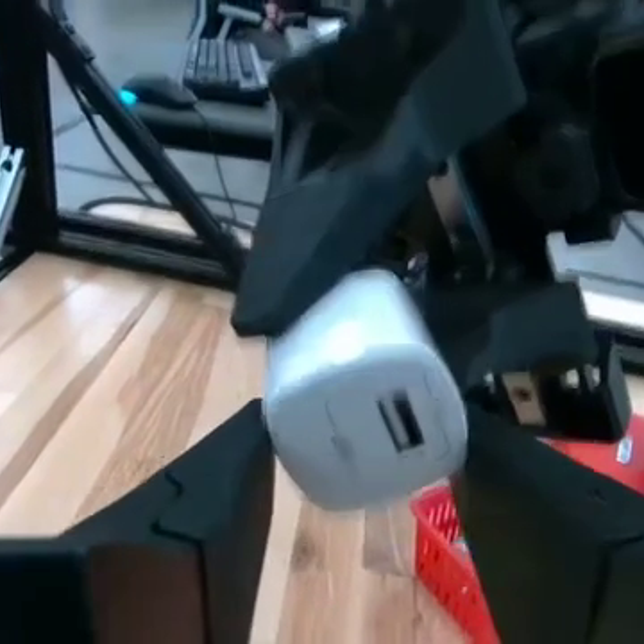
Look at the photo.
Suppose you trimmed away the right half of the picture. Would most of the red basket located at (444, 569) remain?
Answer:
no
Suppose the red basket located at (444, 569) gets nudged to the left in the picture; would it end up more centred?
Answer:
yes
